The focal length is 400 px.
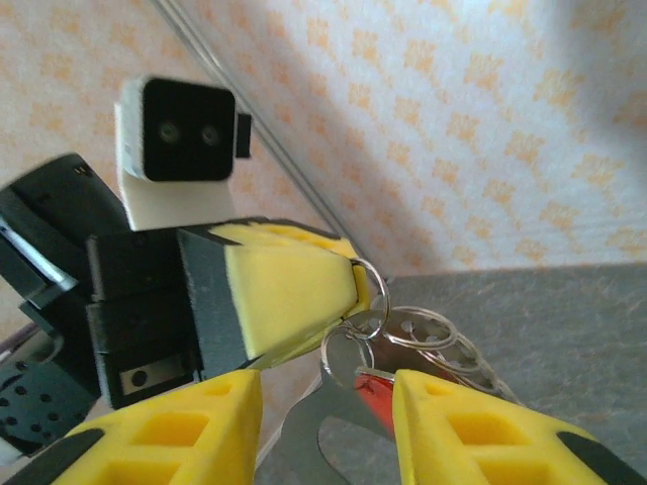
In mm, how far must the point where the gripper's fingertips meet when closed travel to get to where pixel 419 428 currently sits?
27

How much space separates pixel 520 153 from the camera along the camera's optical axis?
57.0 centimetres

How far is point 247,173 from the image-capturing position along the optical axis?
0.88 metres

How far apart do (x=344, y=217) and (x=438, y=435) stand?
2.993ft

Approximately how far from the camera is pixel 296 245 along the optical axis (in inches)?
5.03

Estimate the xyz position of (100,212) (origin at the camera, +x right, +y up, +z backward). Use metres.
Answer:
(-0.122, 0.014, -0.211)

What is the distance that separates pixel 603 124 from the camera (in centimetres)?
47.8

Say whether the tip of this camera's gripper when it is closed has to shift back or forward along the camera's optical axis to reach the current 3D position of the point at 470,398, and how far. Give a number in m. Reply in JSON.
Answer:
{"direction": "back", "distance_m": 0.018}

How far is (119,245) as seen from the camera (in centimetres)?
14.6

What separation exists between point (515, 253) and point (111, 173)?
755 mm

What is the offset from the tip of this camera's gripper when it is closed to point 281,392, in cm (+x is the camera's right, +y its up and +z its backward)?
(-10.3, -30.5, -78.1)

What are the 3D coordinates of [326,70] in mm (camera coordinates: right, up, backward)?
(-3, 297, -693)

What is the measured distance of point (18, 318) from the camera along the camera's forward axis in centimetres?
63.8

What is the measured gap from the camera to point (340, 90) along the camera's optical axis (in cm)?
70.4

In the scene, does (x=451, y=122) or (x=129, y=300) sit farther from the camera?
(x=451, y=122)

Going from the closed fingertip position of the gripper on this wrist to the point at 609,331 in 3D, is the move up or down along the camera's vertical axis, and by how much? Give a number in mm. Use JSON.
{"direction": "down", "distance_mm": 85}

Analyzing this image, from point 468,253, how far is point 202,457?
30.64 inches

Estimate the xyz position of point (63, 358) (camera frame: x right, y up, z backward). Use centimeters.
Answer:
(-14.7, -6.6, -21.8)

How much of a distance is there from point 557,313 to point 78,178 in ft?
2.02

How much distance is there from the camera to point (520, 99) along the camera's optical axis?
0.52 meters

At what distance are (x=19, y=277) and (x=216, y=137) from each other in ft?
0.47

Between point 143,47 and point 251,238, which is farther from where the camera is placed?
point 143,47

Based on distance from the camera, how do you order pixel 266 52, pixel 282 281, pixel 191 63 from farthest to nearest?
pixel 191 63 → pixel 266 52 → pixel 282 281

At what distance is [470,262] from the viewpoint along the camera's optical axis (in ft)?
2.59

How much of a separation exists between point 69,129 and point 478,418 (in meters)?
0.84

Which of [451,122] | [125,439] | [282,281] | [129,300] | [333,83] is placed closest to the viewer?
[125,439]

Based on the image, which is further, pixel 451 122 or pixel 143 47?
pixel 143 47
